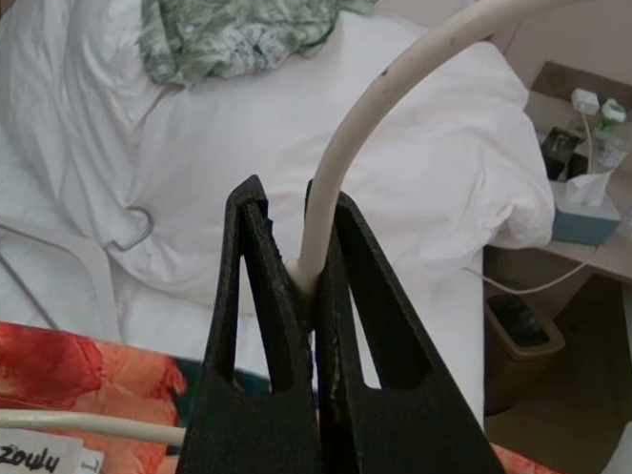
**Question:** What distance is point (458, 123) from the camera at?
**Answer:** 43.8 inches.

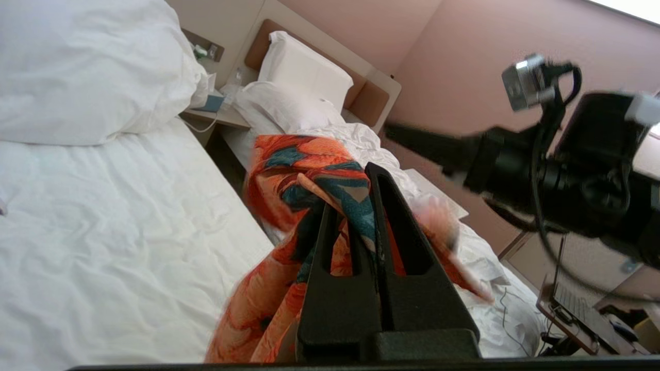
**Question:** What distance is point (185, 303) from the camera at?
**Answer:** 23.2 inches.

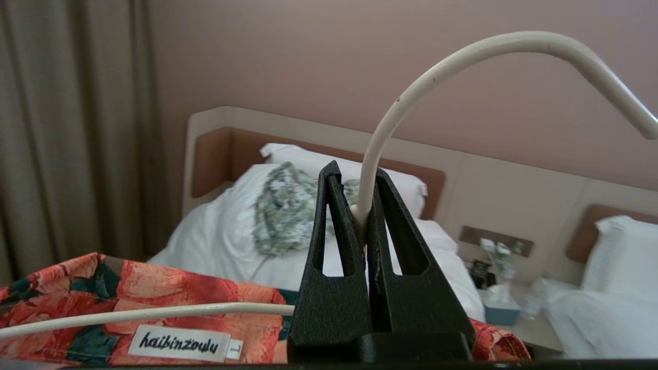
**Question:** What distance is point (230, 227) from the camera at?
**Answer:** 40.7 inches.

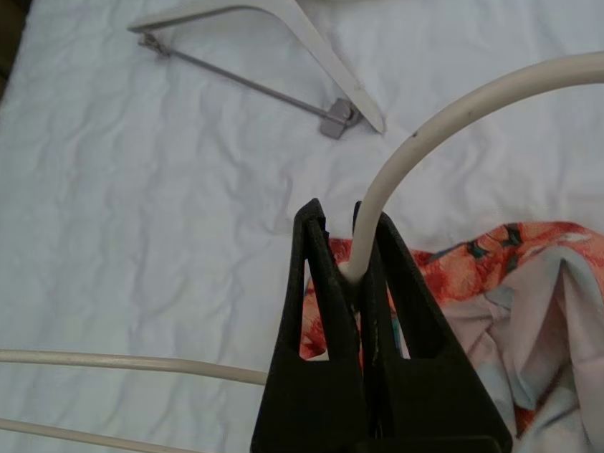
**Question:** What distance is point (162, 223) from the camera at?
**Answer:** 23.6 inches.

